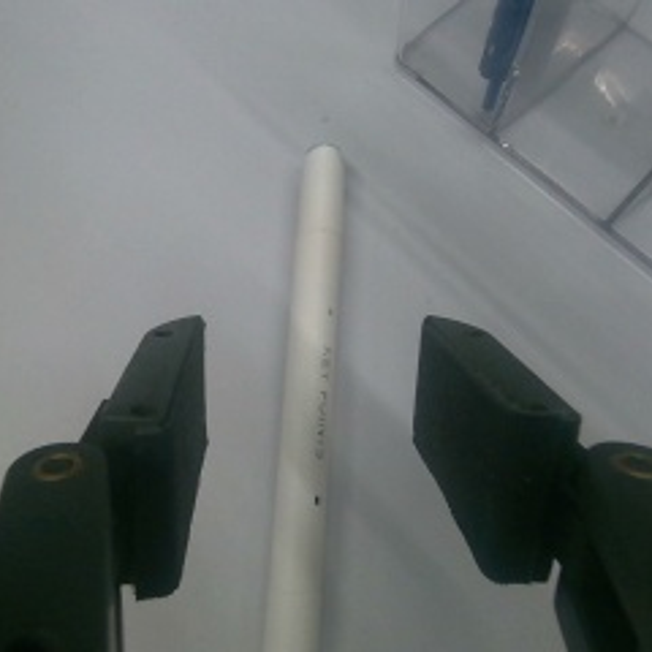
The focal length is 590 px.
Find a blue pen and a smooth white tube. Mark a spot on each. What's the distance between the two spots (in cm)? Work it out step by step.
Blue pen: at (503, 52), depth ≈ 14.8 cm
Smooth white tube: at (308, 389), depth ≈ 14.8 cm
Offset in the image plane ≈ 9.8 cm
Depth offset = 14.8 - 14.8 = 0.0 cm
Distance = √(offset in the image plane² + depth offset²) = √(9.8² + 0.0²) = 9.8 cm
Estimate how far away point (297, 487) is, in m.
0.141
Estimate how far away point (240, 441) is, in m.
0.157
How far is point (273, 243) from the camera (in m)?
0.174
